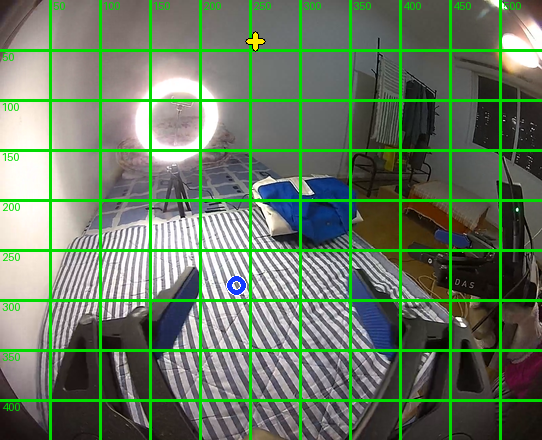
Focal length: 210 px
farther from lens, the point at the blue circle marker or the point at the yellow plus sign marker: the point at the yellow plus sign marker
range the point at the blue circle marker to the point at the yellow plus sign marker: 192 centimeters
